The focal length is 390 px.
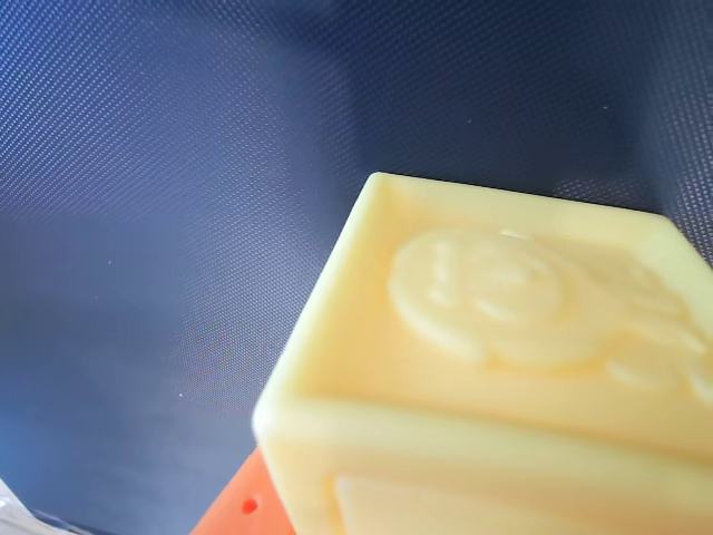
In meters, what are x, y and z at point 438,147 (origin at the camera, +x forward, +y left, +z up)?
(0.139, -0.030, 0.045)

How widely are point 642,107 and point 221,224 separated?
162 mm

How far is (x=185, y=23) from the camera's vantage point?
0.130 metres

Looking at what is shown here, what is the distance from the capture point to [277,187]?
0.159 metres

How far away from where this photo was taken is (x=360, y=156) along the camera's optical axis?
0.146m

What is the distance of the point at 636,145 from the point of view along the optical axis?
0.414 feet

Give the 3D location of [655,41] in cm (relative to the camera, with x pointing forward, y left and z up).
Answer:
(11.0, -8.7, 6.7)

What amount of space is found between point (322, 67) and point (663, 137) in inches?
4.45

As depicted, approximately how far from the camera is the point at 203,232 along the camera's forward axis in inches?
7.01

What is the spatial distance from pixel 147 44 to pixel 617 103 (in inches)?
6.23

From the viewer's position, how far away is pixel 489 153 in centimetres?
13.6

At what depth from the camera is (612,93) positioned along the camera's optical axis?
0.392 feet

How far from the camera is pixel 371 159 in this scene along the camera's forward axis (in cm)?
14.6

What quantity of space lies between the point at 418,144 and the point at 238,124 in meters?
0.068
